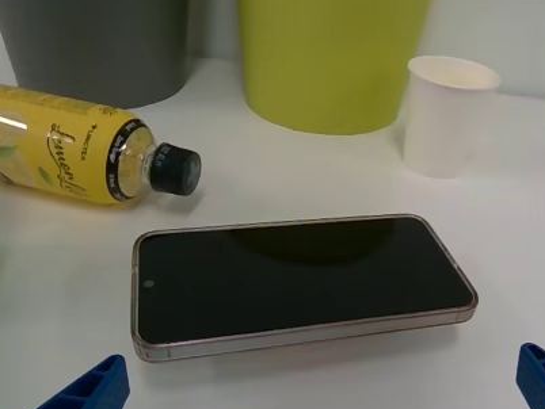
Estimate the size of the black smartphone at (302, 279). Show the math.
Real size: about 16.2 cm
Edge pixels: (132, 299), (455, 263)
Size in the image = sqrt((455 - 132)^2 + (299 - 263)^2) = 325 px
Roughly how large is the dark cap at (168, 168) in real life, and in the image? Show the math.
Real size: about 3.2 cm
Edge pixels: (151, 164), (199, 176)
Size in the image = sqrt((199 - 151)^2 + (176 - 164)^2) = 49 px
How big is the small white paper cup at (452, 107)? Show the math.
Real size: about 9.8 cm
Edge pixels: (448, 176), (455, 58)
Size in the image = sqrt((455 - 448)^2 + (176 - 58)^2) = 118 px
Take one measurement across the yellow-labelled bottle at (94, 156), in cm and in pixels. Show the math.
Real size: about 6.0 cm
Edge pixels: (86, 199), (105, 106)
Size in the image = sqrt((105 - 86)^2 + (199 - 106)^2) = 95 px
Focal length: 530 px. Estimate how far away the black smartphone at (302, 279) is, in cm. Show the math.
Distance from the camera = focal length * real size / size in the image = 530 * 16.2 / 325 = 26.4 cm
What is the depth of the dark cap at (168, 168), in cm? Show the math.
Distance from the camera = focal length * real size / size in the image = 530 * 3.2 / 49 = 34.6 cm
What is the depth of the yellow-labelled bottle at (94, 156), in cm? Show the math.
Distance from the camera = focal length * real size / size in the image = 530 * 6.0 / 95 = 33.5 cm
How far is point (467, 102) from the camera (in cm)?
39.2
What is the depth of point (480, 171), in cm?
46.1
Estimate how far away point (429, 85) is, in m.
0.394
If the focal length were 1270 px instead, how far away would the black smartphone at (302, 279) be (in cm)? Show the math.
Distance from the camera = focal length * real size / size in the image = 1270 * 16.2 / 325 = 63.3 cm
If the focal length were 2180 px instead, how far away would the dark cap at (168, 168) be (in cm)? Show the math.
Distance from the camera = focal length * real size / size in the image = 2180 * 3.2 / 49 = 142.4 cm
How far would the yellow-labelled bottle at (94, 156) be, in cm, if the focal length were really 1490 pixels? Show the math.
Distance from the camera = focal length * real size / size in the image = 1490 * 6.0 / 95 = 94.1 cm
